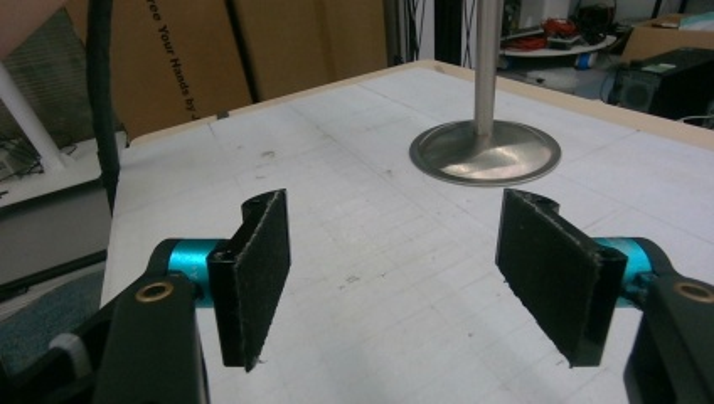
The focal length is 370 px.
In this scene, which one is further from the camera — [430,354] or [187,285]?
[430,354]

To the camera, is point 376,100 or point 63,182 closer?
point 376,100

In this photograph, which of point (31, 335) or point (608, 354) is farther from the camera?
point (31, 335)

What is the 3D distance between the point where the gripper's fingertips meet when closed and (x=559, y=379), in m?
0.136

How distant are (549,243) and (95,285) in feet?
1.434

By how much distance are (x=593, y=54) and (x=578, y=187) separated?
303.1 cm

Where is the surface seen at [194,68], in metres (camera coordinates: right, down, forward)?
(-0.729, -0.600, 1.639)

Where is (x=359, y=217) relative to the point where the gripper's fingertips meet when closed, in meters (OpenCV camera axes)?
(-0.006, 0.007, 0.195)

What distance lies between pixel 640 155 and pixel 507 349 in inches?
10.23

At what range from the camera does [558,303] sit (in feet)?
0.251

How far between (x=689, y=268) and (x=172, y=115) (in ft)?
6.069

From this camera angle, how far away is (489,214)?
0.948 ft

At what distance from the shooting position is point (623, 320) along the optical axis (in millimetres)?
198

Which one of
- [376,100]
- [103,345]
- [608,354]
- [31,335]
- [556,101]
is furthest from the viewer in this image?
[376,100]

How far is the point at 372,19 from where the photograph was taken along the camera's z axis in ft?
6.361

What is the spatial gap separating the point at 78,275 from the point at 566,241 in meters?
1.642

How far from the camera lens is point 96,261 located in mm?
1367

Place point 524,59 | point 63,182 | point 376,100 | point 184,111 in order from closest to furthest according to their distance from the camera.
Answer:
point 376,100 < point 184,111 < point 63,182 < point 524,59

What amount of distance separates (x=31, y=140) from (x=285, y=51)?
1526mm

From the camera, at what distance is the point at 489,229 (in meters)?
0.274

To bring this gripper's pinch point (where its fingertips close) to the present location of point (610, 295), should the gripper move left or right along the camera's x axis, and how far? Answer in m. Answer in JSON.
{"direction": "right", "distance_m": 0.037}

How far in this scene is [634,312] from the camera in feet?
0.659

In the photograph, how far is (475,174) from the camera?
1.087 feet

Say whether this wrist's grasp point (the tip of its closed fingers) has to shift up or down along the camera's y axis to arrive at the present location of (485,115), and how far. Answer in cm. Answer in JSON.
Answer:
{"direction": "up", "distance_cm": 9.0}

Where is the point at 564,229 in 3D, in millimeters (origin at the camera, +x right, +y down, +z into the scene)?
(43, 6, 75)

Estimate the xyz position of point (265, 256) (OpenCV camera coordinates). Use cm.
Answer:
(-2.0, 1.2, 8.2)

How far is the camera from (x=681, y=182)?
0.957 ft
